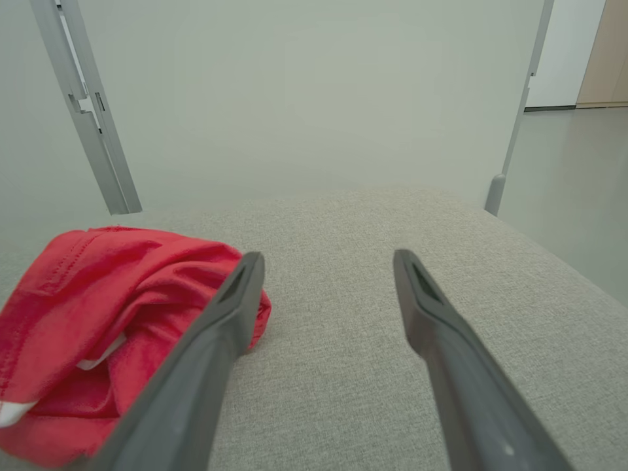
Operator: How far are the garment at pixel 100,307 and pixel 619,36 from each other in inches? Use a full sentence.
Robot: Measured in 3D, the distance from the garment at pixel 100,307 to pixel 619,36 is 163.7 inches.
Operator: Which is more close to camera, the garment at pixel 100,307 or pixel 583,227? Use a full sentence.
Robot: Of the garment at pixel 100,307 and pixel 583,227, the lower depth value goes to the garment at pixel 100,307.
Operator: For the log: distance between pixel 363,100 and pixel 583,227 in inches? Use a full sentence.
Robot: As the crow flies, pixel 363,100 to pixel 583,227 is 47.6 inches.
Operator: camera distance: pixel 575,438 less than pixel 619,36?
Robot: yes
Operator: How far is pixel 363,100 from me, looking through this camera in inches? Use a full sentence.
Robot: The distance between the lens and pixel 363,100 is 28.8 inches.
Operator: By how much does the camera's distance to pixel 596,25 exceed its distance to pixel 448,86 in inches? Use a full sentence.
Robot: Subtracting the depth of pixel 448,86 from that of pixel 596,25 gives 75.0 inches.
